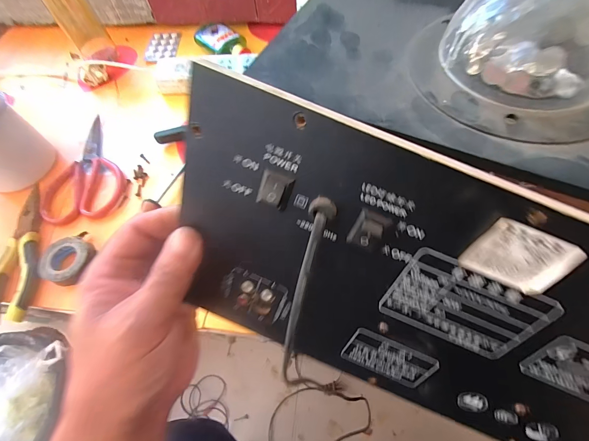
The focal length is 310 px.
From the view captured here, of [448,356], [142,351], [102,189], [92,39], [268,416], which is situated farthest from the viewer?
[268,416]

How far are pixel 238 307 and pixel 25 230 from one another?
34.7 centimetres

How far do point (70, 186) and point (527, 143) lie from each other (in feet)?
1.655

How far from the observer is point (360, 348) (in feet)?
0.688

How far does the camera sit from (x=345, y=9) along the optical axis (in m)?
0.249

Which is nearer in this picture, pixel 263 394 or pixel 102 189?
pixel 102 189

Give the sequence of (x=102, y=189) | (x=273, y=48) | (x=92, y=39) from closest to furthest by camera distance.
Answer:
(x=273, y=48)
(x=102, y=189)
(x=92, y=39)

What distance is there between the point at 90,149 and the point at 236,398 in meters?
0.648

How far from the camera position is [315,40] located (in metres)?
0.232

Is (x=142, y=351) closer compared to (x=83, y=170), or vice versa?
(x=142, y=351)

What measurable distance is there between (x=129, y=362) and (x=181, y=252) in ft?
0.205

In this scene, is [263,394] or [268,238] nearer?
[268,238]

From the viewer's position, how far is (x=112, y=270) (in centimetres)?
18.6

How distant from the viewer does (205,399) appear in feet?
2.506

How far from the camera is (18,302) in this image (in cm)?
34.2

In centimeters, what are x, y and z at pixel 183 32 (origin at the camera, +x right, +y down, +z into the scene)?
(-20.8, -35.5, 58.0)

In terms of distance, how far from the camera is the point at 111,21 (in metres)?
0.588

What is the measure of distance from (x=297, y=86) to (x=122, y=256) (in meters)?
0.157

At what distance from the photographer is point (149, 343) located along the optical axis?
16.8 centimetres

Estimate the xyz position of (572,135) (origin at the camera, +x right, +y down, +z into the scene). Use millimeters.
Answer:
(154, -47, 171)

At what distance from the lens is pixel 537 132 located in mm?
172

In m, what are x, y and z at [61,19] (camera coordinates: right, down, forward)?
(-0.366, -0.317, 0.484)

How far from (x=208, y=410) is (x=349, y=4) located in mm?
848
